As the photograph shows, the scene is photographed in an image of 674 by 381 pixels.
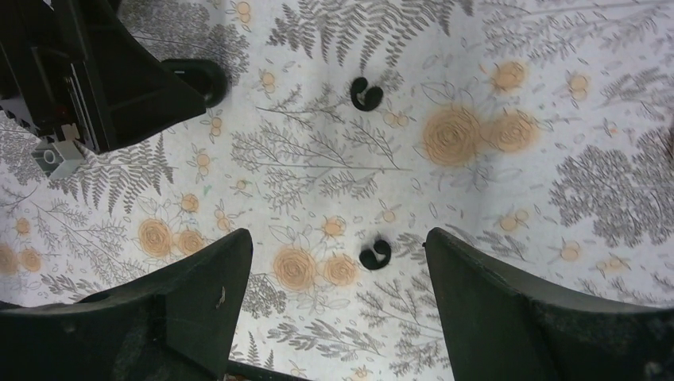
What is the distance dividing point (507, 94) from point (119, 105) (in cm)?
24.8

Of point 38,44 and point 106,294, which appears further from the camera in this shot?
point 38,44

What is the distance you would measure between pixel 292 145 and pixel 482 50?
160 mm

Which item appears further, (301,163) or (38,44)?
(301,163)

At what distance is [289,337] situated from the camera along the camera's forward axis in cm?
31.9

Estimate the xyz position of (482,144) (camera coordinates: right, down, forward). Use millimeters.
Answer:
(104, -37, 252)

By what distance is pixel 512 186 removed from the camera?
0.827ft

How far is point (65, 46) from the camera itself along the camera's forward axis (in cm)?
16.4

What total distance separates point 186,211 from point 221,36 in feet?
0.524

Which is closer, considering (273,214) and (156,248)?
(273,214)

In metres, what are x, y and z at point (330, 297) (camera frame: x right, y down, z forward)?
(-0.009, 0.091, 0.302)

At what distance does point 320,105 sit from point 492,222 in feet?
0.530

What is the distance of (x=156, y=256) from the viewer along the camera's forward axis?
341 millimetres

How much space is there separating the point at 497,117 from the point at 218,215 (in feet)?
0.811

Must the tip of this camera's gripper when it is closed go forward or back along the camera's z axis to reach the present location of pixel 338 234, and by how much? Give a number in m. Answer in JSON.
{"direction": "forward", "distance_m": 0.141}

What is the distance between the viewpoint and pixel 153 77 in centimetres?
20.7

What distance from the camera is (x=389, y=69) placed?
0.849 ft

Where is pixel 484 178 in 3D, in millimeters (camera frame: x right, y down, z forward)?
(108, -12, 256)

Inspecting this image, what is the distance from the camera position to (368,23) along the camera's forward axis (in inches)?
10.11

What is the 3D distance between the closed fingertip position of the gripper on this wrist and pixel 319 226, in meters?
0.145

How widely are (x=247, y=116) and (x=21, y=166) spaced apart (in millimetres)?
275

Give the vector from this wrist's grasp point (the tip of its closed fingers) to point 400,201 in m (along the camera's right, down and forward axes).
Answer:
(0.049, -0.013, 0.124)

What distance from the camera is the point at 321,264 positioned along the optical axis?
0.299 m

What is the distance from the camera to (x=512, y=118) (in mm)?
244

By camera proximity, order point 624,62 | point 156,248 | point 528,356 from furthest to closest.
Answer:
point 156,248 > point 624,62 > point 528,356

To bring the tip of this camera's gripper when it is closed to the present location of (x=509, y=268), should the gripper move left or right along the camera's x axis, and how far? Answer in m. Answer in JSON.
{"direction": "right", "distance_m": 0.049}

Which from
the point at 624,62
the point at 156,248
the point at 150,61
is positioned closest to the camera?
the point at 150,61
